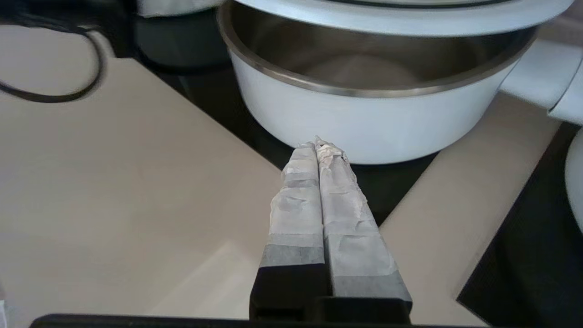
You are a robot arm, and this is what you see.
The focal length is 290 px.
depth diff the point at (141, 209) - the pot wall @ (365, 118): 1.8 inches.
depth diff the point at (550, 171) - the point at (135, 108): -4.4 inches.
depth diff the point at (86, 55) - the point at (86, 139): 4.7 inches.
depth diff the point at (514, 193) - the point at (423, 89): 2.3 inches.
